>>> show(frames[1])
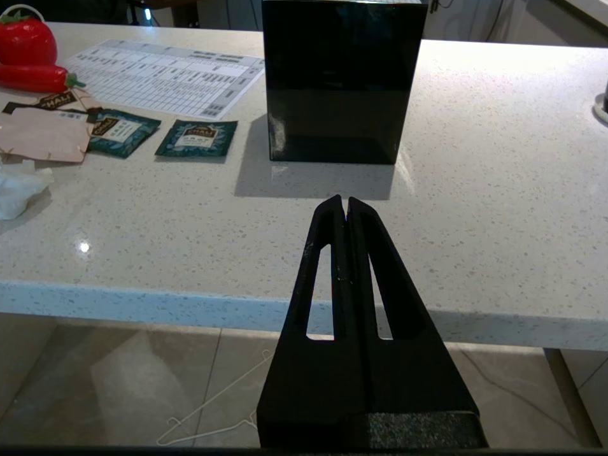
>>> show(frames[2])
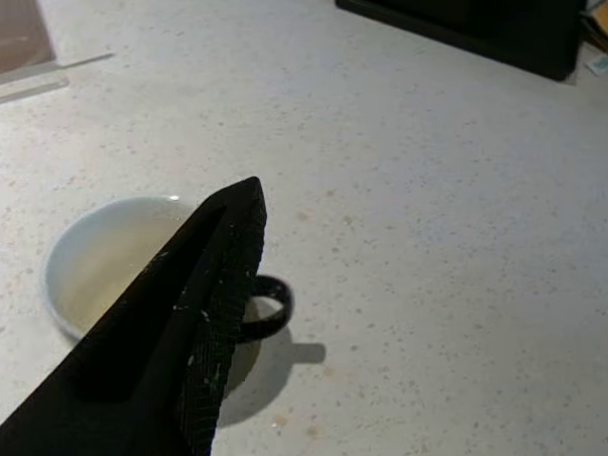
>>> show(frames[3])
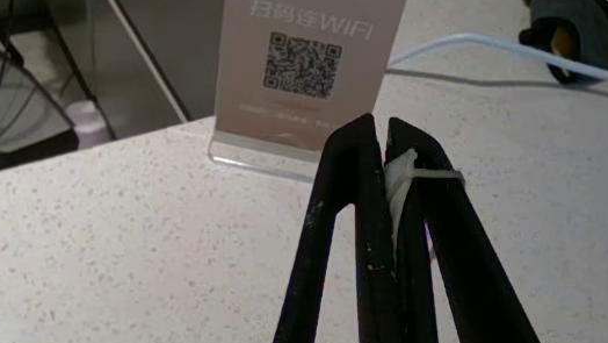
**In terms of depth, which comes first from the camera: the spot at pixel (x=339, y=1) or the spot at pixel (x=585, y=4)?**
spot at pixel (x=339, y=1)

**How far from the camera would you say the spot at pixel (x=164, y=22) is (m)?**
1.04

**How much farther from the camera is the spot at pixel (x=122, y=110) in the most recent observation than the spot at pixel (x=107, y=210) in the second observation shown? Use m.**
1.03

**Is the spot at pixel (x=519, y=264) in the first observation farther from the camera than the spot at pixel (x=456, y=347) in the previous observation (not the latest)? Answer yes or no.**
no

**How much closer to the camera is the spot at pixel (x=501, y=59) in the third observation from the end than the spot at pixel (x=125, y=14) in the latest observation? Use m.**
0.57

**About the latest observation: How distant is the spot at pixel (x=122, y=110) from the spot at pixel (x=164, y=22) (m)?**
0.38

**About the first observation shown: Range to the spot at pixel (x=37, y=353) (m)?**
1.21

